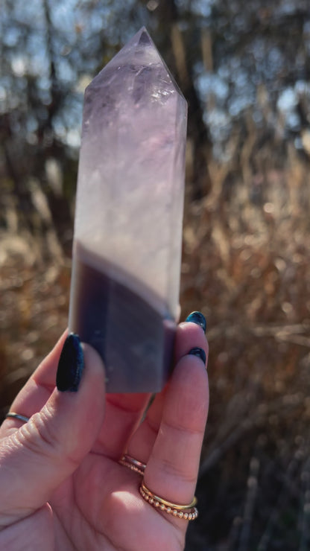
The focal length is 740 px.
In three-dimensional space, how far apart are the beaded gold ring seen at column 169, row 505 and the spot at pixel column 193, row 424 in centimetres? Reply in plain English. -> My estimate is 2.6 cm.
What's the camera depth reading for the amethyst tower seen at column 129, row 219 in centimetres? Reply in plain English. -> I'd say 21.2 cm.
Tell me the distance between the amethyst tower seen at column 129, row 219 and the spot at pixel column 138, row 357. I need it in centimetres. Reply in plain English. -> It comes to 4.0 cm.
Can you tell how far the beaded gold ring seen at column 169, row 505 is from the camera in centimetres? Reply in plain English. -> Approximately 22.0 cm.
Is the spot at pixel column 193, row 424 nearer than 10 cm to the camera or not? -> No.
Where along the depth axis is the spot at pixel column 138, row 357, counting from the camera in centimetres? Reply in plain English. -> Around 21.2 cm.
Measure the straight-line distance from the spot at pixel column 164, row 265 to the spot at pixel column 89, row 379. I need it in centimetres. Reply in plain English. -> ~4.0 cm
